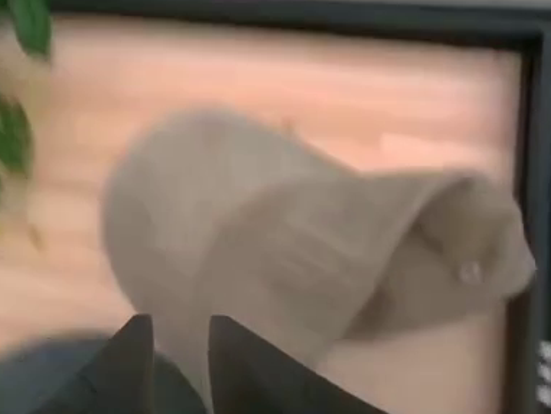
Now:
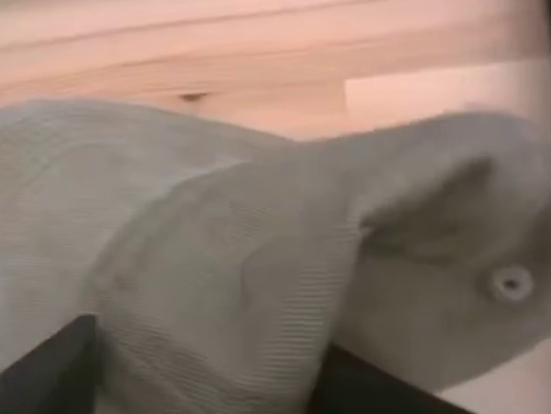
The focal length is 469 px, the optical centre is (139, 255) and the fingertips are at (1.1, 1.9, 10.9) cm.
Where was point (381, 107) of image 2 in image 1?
[400, 153]
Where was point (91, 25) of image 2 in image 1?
[244, 69]
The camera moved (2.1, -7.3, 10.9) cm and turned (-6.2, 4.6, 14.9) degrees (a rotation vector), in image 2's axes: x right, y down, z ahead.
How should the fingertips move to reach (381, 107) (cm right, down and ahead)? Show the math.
Same point in image 1: (400, 153)
Lens distortion: small
Corrected for the turn = (400, 153) rotated by (6.2, -4.6, -14.9) degrees = (321, 44)
Disparity in y = 44 - 107 = -63 px
Pixels from centre = 44 - 255 = -211 px
Depth = (focal length × move down - pixels from centre × move ahead) / disparity = (469 × (-7.3) - (-211) × 10.9) / (-63) = (-3423.7 - (-2299.9)) / (-63) = -1123.8 / (-63) = 17.8 cm
Right of the camera = (x - centre x) × depth / focal length = (381 - 139) × 17.8 / 469 = 9.2 cm
Down from the camera = (y - centre y) × depth / focal length = (107 - 255) × 17.8 / 469 = -5.6 cm
Offset = (right, down, depth) - fingertips = (9.2, -5.6, 17.8) - (1.1, 1.9, 10.9) = (8.1, -7.5, 6.9) cm
Would closing now pinch that exact spot? no
